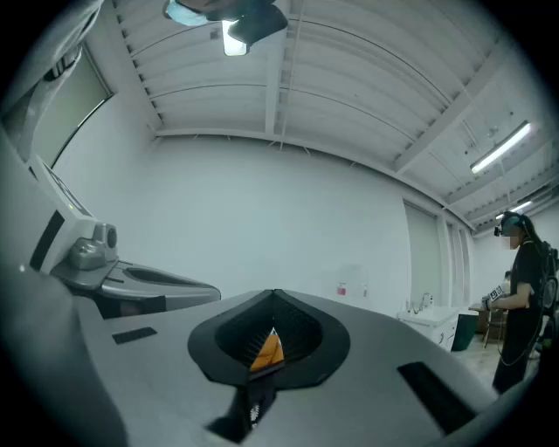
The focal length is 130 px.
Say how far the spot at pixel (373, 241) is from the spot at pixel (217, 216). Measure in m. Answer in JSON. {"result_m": 1.722}
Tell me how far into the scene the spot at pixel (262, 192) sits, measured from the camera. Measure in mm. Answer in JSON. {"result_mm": 1406}
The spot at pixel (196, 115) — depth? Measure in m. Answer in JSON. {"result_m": 1.311}
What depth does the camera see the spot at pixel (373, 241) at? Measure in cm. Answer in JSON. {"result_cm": 130.7}
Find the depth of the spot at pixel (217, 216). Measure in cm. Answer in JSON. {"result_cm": 128.9}
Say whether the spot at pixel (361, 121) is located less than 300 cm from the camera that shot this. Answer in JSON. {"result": true}
